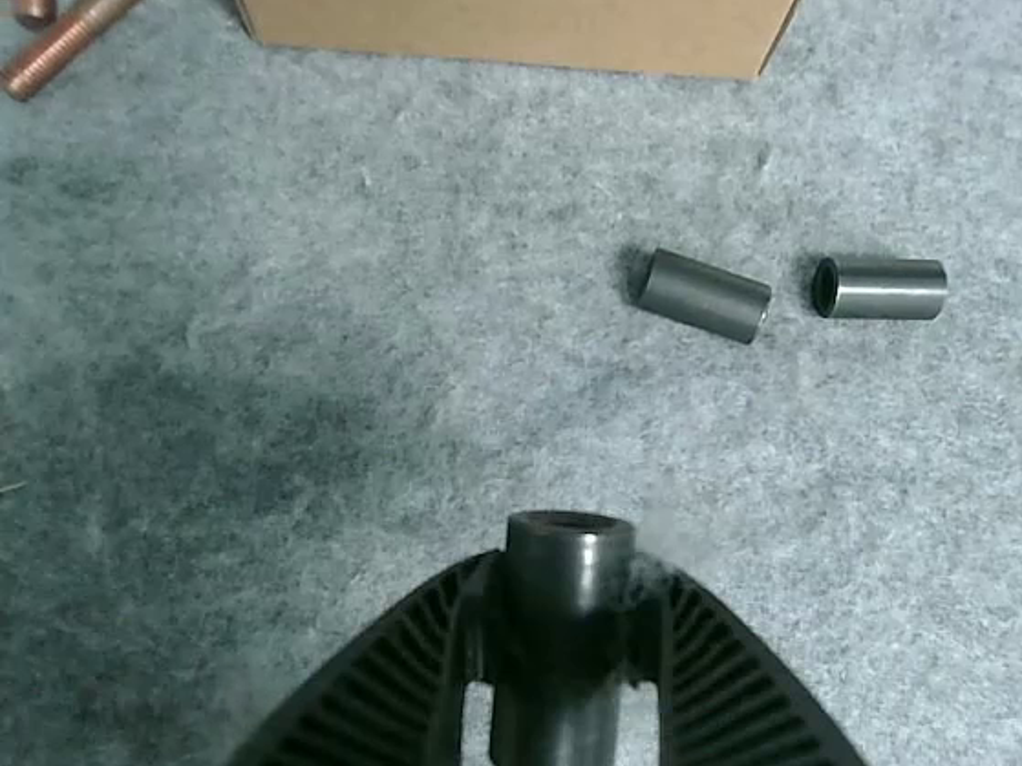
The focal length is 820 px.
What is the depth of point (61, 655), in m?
0.191
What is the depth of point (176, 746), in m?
0.190
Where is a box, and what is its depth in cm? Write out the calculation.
Location: (691, 28)
Opposite edges: (251, 30), (783, 30)
Size in pixels = 783 - 251 = 532 px
Real size ≈ 15.1 cm
Distance = focal length × real size / size in pixels = 820 × 15.1 / 532 = 23.3 cm
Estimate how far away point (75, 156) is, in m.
0.219
